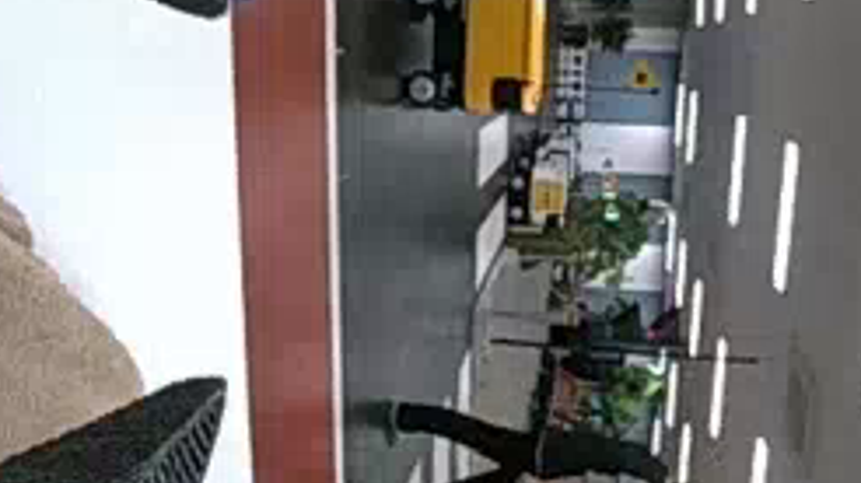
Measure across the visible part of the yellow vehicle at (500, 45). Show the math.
True size ≈ 61.6 cm
Edge pixels: (437, 43), (545, 47)
Apparent size = √((545 − 437)² + (47 − 43)²) = 108 px
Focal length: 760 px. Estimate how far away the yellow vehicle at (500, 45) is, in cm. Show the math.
Depth = focal length × true size / apparent size = 760 × 61.6 / 108 = 433.5 cm
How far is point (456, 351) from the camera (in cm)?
613.0
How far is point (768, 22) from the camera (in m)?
7.623
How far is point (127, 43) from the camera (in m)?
0.461
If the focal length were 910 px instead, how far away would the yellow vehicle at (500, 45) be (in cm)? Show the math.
Depth = focal length × true size / apparent size = 910 × 61.6 / 108 = 519.0 cm
